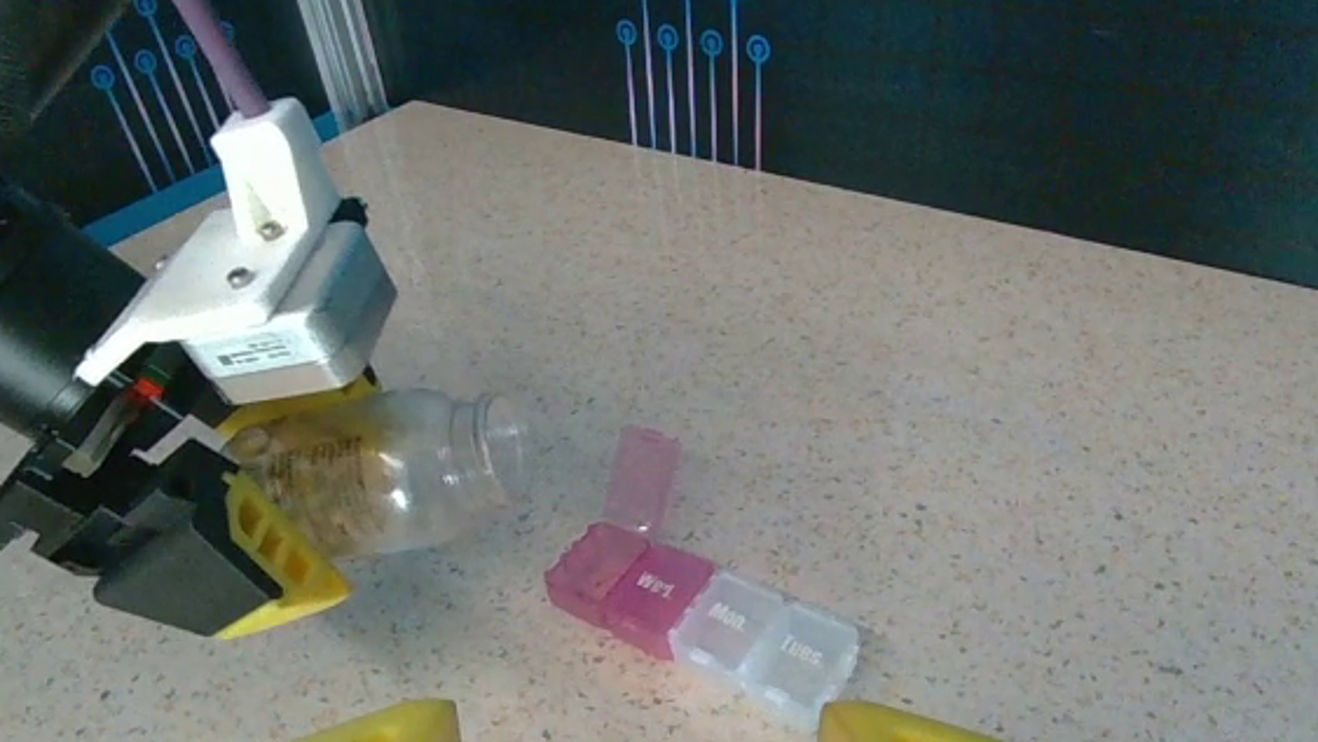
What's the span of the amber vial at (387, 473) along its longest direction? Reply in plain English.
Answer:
The overall length of the amber vial at (387, 473) works out to 7.7cm.
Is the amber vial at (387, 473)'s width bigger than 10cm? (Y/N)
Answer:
N.
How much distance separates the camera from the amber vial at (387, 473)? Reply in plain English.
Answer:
Relative to the camera, the amber vial at (387, 473) sits at a depth of 26.8cm.
